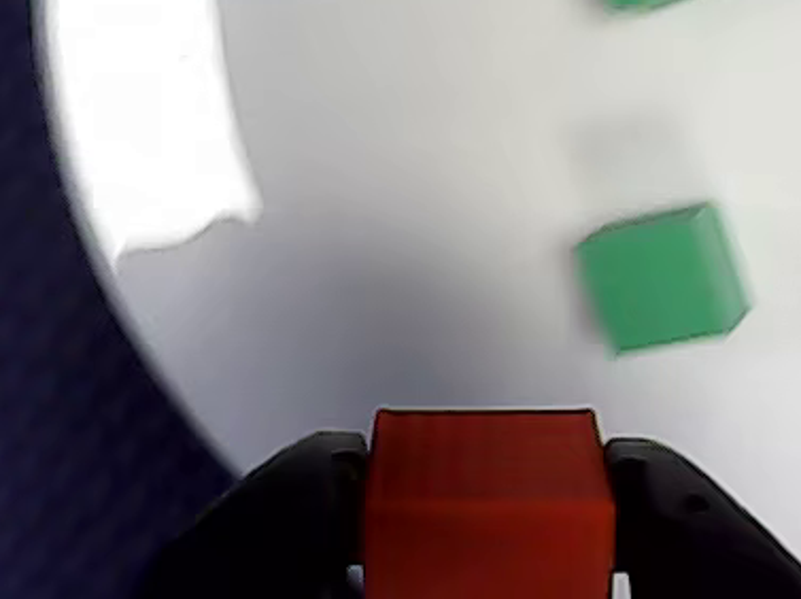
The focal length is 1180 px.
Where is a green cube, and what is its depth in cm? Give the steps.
Position in the image: (659, 279)
Edge pixels: (591, 298), (732, 263)
Span in pixels = √((732 − 591)² + (298 − 263)²) = 145 px
True span ≈ 2.6 cm
Distance from the camera = focal length × true span ÷ span in pixels = 1180 × 2.6 ÷ 145 = 21.2 cm
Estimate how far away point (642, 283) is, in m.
0.202
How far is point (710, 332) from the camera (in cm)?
19.8
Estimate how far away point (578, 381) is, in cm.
23.0
